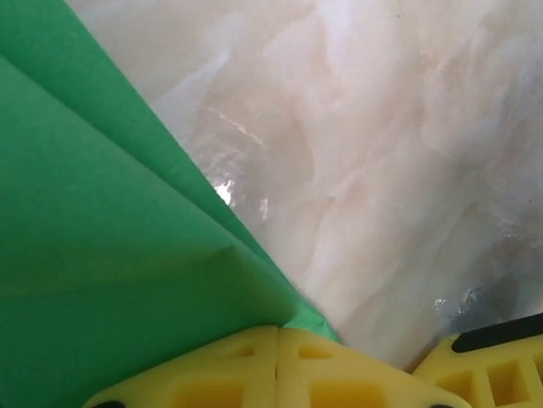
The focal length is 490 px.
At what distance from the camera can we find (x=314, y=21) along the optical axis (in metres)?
0.075

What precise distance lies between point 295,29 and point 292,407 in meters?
0.053

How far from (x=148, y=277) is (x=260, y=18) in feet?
0.134

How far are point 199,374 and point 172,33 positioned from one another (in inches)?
1.91

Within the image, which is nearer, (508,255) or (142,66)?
(142,66)

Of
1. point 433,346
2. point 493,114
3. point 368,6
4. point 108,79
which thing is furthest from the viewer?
point 433,346

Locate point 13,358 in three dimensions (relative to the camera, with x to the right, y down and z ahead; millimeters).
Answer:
(-34, 20, 66)

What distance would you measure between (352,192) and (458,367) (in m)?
0.051

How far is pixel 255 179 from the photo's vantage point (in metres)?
0.080

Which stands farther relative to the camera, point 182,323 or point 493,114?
point 493,114

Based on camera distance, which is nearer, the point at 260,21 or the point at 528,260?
the point at 260,21

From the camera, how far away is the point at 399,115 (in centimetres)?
9.4

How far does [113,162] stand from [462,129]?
7.8 centimetres

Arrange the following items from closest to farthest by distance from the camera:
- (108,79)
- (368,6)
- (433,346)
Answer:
(108,79), (368,6), (433,346)

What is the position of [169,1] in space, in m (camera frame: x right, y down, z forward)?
(-0.013, -0.026, 0.061)

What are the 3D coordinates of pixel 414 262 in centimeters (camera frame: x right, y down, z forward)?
(3.3, 1.3, 11.5)

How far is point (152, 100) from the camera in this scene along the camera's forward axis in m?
0.065

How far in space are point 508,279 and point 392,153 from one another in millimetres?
76

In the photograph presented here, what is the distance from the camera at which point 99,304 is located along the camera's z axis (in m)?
0.070

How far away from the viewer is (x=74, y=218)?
6.1 cm

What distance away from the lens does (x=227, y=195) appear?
78mm

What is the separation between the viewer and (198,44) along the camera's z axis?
0.215 feet

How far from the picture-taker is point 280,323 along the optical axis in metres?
0.092
